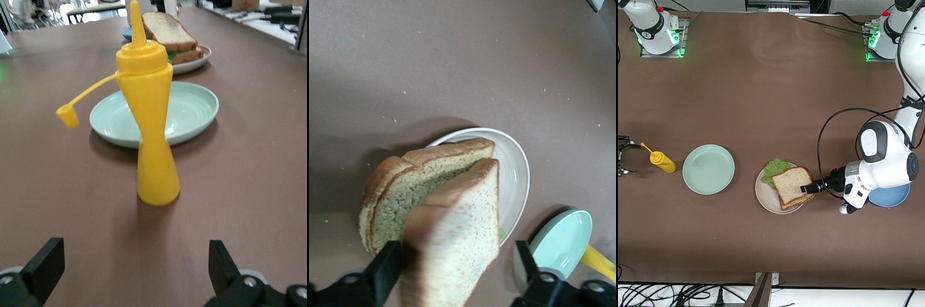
Question: Determine the distance from the point at [393, 296] to the bottom slice at pixel [394, 192].
Answer: Roughly 175 mm

Question: distance from camera to the top slice at pixel [458, 236]?
Answer: Roughly 160 mm

Question: Please report the distance between the lens and the bottom slice at pixel [394, 192].
Answer: Roughly 191 mm

Question: What's the camera's distance to the point at [540, 173]?
Answer: Roughly 379 mm

Question: How far away does the point at [460, 226] sit from the point where this was shot?
Answer: Roughly 162 mm

Question: how far is it the point at [492, 42] to the top slice at pixel [458, 236]
Answer: Roughly 195 mm

